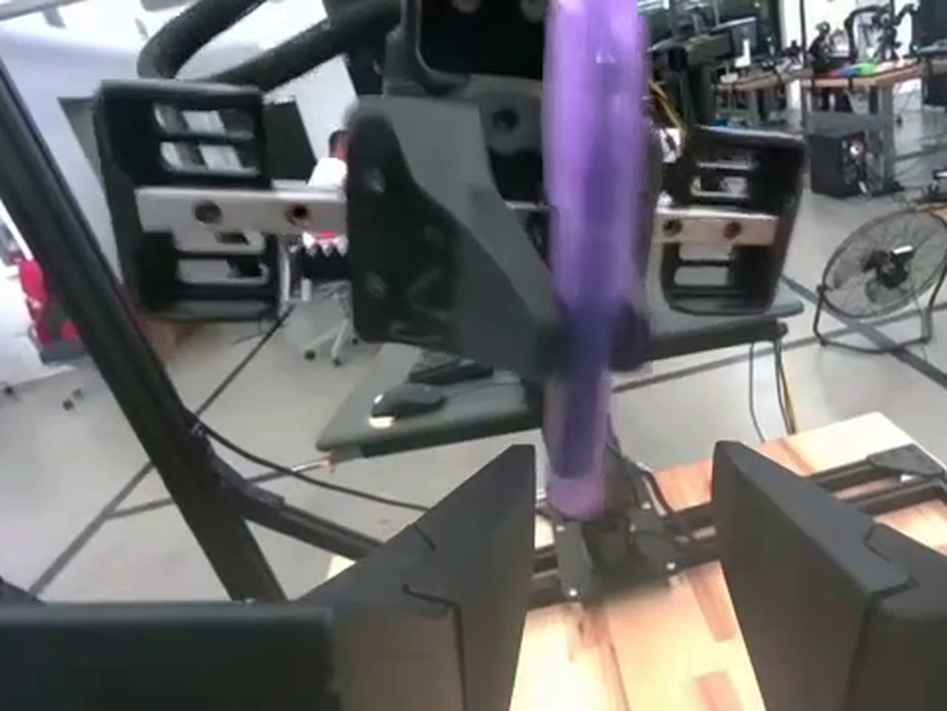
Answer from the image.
the purple marker seen at (590,297) in-plane fingertip correction (centimeters): 0.7 left, 2.9 up
the purple marker seen at (590,297) offset from the gripper tips along pointing direction (centimeters): 0.6
